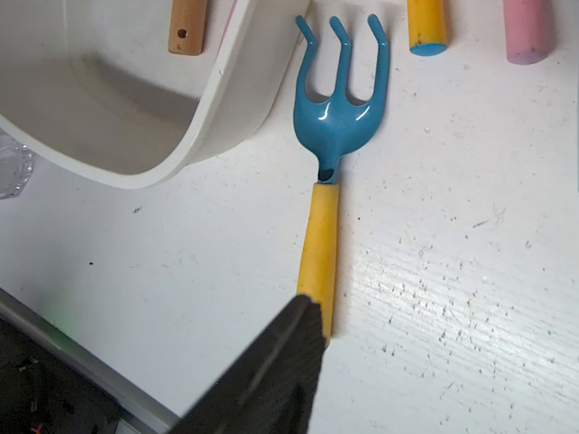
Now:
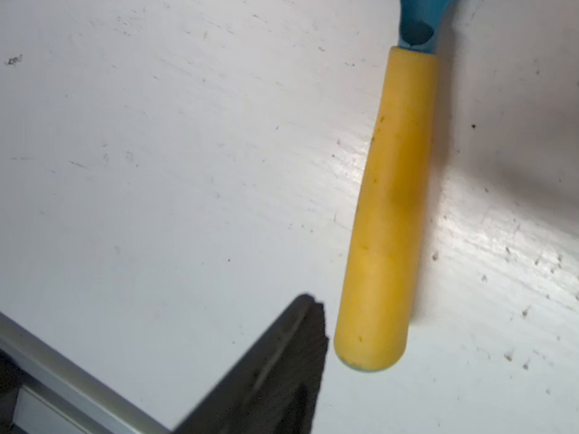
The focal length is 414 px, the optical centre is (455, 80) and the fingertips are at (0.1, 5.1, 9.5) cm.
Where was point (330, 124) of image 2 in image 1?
[293, 226]
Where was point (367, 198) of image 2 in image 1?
[303, 258]
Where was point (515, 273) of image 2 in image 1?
[383, 298]
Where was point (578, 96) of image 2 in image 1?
[404, 197]
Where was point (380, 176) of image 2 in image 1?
[308, 247]
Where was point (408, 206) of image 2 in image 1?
[325, 261]
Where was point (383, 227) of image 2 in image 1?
[311, 273]
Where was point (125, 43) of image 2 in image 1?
[194, 194]
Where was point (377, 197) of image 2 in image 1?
[308, 258]
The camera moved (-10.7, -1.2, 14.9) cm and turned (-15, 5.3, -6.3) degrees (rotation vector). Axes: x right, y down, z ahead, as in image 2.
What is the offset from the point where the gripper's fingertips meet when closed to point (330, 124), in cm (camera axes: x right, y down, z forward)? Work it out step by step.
Same point in image 1: (293, 226)
Lens distortion: small
Without the rotation = (293, 226) rotated by (15, -5.3, 6.3) degrees = (247, 96)
Disparity in x = 247 - 330 = -83 px
Pixels from centre = 247 - 455 = -208 px
Depth = (focal length × move right - pixels from centre × move ahead) / disparity = (414 × (-10.7) - (-208) × 14.9) / (-83) = (-4429.8 - (-3099.2)) / (-83) = -1330.6 / (-83) = 16.0 cm
Right of the camera = (x - centre x) × depth / focal length = (330 - 455) × 16.0 / 414 = -4.8 cm
Down from the camera = (y - centre y) × depth / focal length = (124 - 80) × 16.0 / 414 = 1.7 cm
From the fingertips = (right, down, depth) - fingertips = (-4.8, 1.7, 16.0) - (0.1, 5.1, 9.5) = (-4.9, -3.4, 6.5) cm
Between the fingers? no
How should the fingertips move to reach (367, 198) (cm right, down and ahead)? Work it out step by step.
Same point in image 1: (303, 258)
Lens distortion: small
Without the rotation = (303, 258) rotated by (15, -5.3, 6.3) degrees = (258, 126)
Disparity in x = 258 - 367 = -109 px
Pixels from centre = 258 - 455 = -197 px
Depth = (focal length × move right - pixels from centre × move ahead) / disparity = (414 × (-10.7) - (-197) × 14.9) / (-109) = (-4429.8 - (-2935.3)) / (-109) = -1494.5 / (-109) = 13.7 cm
Right of the camera ≈ -2.9 cm
Down from the camera ≈ 3.6 cm
From the fingertips = (right, down, depth) - fingertips = (-2.9, 3.6, 13.7) - (0.1, 5.1, 9.5) = (-3.0, -1.5, 4.2) cm
Between the fingers? no
